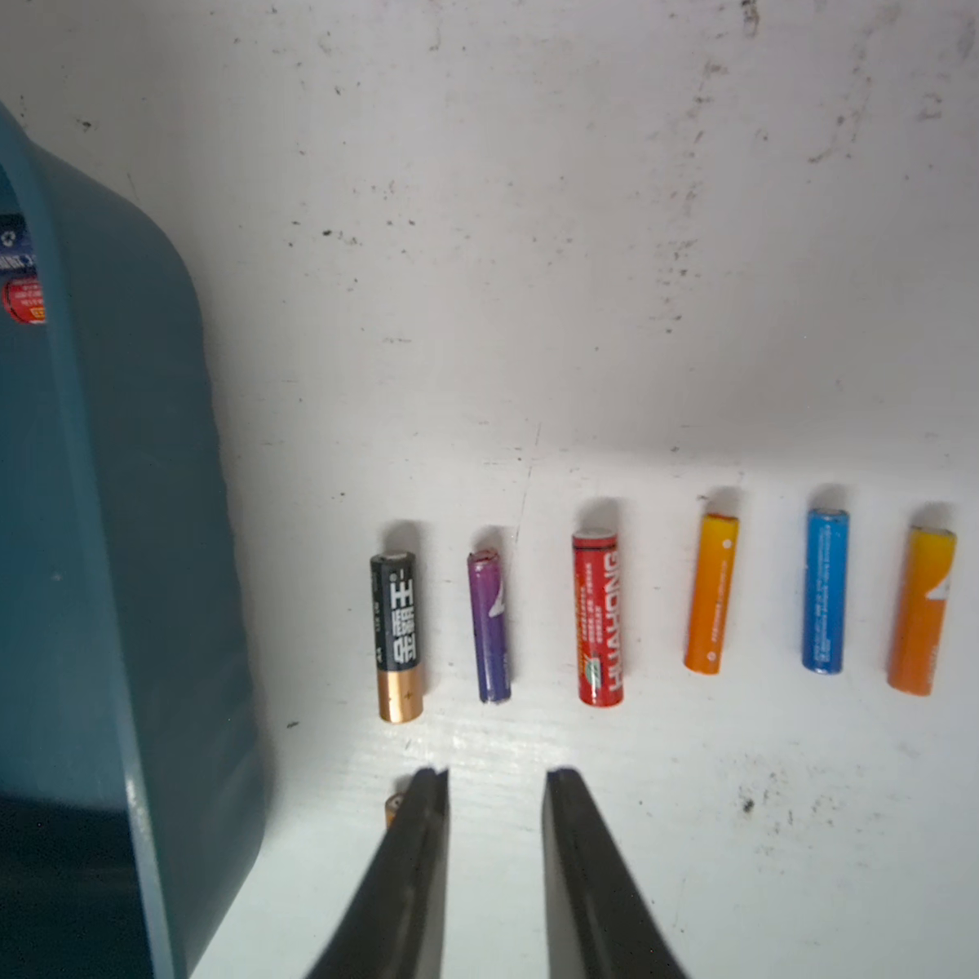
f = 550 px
what's the forward distance to the red battery at <597, 565> from the fingertips along the tool axis
~6.6 centimetres.
how far to the orange battery at <929, 562> from gripper tips in each direction
Right 11.9 centimetres, up 0.5 centimetres, forward 6.2 centimetres.
Calculate the end-effector-frame translation, excluding approach, that aligns the gripper with the dark blue battery at <826, 521>.
Right 9.2 centimetres, up 1.3 centimetres.
The gripper should point straight at the red battery at <597, 565>. How far must it move in each in-plane direction?
Right 3.1 centimetres, up 0.1 centimetres.
how far do I still have to push forward to be even with the dark blue battery at <826, 521>
~6.8 centimetres.
